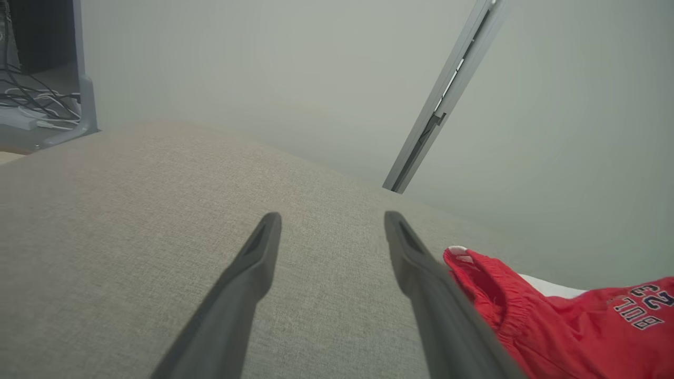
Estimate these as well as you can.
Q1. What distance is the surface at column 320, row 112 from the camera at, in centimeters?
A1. approximately 71.3 centimeters

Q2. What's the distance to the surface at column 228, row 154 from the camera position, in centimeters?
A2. approximately 38.5 centimeters

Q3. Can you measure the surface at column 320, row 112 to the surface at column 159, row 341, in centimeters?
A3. approximately 65.1 centimeters

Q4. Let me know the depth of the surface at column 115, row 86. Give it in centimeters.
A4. approximately 75.5 centimeters

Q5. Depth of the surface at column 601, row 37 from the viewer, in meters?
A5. approximately 0.545 meters

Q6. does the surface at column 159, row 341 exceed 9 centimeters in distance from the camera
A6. yes

